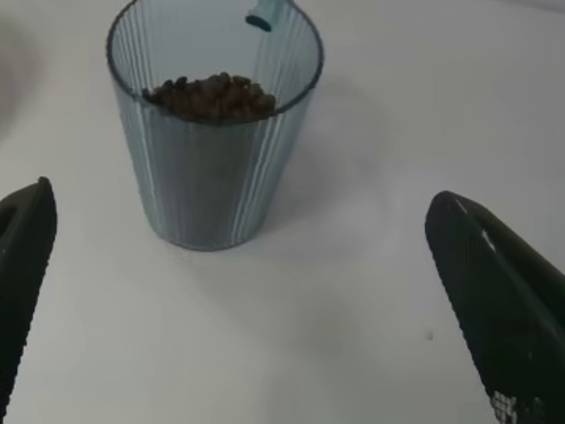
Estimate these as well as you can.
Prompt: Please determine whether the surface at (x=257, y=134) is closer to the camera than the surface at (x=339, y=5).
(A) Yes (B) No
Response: A

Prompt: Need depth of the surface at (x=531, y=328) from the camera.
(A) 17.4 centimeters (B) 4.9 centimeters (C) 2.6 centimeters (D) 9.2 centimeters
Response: D

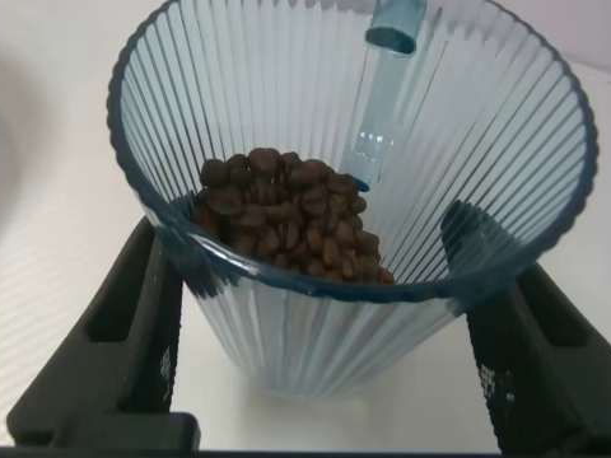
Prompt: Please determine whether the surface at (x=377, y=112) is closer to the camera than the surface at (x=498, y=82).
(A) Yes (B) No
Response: B

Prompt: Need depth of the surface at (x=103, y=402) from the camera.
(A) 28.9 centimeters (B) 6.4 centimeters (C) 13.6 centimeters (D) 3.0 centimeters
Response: B

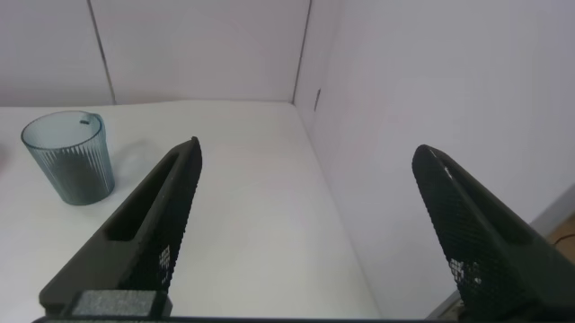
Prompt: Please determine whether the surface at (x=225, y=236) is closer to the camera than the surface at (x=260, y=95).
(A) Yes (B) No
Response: A

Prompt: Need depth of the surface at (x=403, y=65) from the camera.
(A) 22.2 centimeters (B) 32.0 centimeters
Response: B

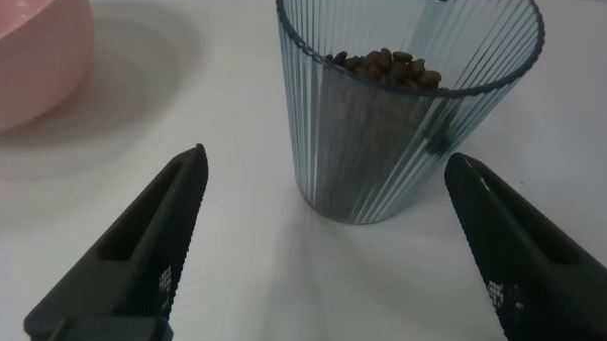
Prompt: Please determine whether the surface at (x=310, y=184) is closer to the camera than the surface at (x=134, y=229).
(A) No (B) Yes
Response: A

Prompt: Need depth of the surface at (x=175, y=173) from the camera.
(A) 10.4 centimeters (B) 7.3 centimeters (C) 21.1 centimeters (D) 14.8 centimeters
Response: A

